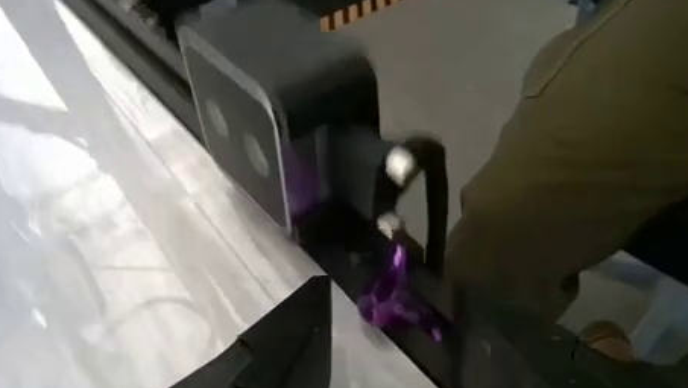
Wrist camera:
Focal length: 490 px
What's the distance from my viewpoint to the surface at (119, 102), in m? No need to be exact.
Estimated at 0.18m.
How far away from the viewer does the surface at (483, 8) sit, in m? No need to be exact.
1.68m from the camera.
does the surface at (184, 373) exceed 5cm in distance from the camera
Yes.
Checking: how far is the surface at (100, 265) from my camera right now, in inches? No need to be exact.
About 5in.
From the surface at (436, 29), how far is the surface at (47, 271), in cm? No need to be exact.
162cm
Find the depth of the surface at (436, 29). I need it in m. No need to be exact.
The depth is 1.61m.
